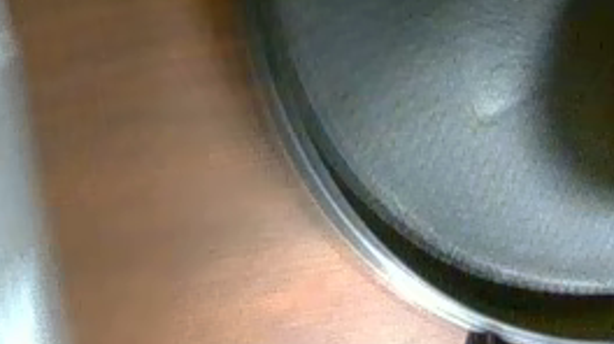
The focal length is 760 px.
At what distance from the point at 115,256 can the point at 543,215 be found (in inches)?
6.07

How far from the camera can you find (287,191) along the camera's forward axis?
0.837ft

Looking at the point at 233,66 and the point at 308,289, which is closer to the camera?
the point at 233,66

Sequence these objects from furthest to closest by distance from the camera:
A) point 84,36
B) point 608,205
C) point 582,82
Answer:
point 608,205, point 582,82, point 84,36

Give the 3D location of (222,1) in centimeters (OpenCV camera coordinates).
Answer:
(-2.5, -5.0, 21.8)

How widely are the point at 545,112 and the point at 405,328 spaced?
9.4 cm

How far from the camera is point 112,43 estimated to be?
0.695 feet

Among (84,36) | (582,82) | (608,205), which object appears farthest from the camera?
(608,205)

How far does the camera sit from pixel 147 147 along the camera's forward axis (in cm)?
23.0

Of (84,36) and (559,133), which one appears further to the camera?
(559,133)

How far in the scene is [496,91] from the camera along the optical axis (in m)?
0.262

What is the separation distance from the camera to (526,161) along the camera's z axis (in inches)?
10.97

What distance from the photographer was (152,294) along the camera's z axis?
10.02 inches

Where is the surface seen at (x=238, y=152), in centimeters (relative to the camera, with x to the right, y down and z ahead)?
(-2.2, -0.6, 24.2)

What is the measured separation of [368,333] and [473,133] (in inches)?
3.34

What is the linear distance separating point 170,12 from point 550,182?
0.151m

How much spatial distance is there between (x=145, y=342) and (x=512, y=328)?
136mm

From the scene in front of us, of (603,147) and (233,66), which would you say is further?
(603,147)

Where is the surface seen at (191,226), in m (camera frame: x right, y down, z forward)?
(-0.038, 0.018, 0.248)

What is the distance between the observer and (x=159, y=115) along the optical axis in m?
0.227

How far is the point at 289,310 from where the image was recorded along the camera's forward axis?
0.277m

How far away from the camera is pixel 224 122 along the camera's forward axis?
0.236 metres

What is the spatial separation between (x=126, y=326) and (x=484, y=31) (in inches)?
6.02
